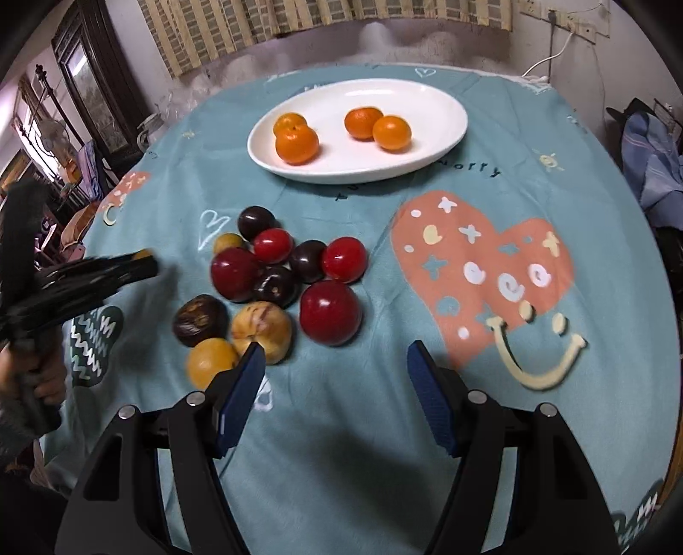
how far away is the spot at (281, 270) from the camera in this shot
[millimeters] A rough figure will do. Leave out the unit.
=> 174
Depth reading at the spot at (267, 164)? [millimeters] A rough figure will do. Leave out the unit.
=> 238
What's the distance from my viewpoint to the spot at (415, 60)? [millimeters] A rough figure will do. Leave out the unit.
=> 699
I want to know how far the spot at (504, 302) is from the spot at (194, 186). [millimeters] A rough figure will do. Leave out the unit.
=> 365
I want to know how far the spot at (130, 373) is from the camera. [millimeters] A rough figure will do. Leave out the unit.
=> 176
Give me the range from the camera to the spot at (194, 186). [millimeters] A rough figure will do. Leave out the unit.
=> 297
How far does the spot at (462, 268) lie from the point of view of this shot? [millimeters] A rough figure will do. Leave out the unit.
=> 167
